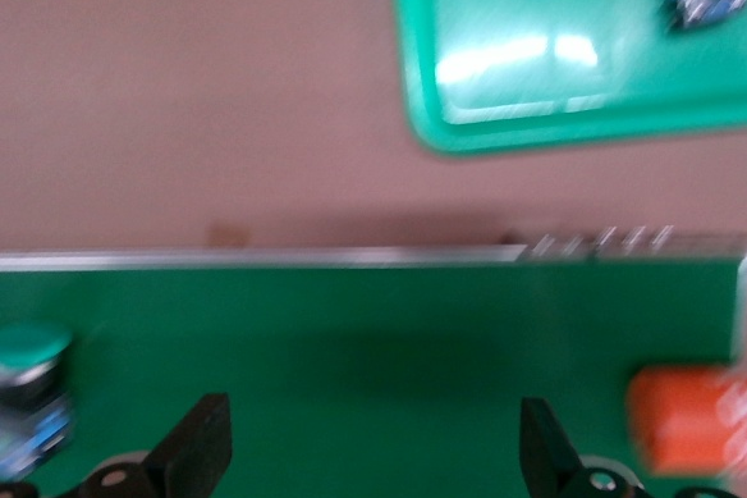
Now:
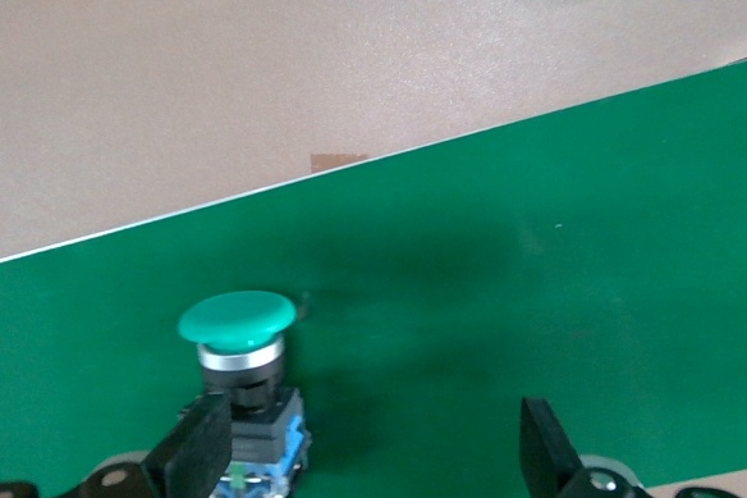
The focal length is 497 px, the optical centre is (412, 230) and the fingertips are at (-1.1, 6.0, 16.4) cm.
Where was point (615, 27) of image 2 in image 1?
[441, 184]
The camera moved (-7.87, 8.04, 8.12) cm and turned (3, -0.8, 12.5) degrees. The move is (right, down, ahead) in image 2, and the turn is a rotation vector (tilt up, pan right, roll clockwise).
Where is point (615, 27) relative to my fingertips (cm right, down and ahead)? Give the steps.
Same point in image 1: (441, 184)
Lens distortion: small
Corrected for the turn = (441, 184) rotated by (-3, 0.8, -12.5) degrees = (440, 204)
Disparity in y = 204 − 27 = 177 px
Pixels from centre = 204 − 230 = -26 px
Depth = (focal length × move down − pixels from centre × move ahead) ÷ disparity = (497 × 8.04 − (-26) × 8.12) ÷ 177 = (3995.88 − (-211.12)) ÷ 177 = 4207 ÷ 177 = 23.8 cm
Right of the camera ≈ 9.9 cm
Down from the camera ≈ -9.8 cm
Offset = (right, down, depth) − fingertips = (9.9, -9.8, 23.8) − (-1.1, 6.0, 16.4) = (11.0, -15.8, 7.4) cm
Between the fingers? no
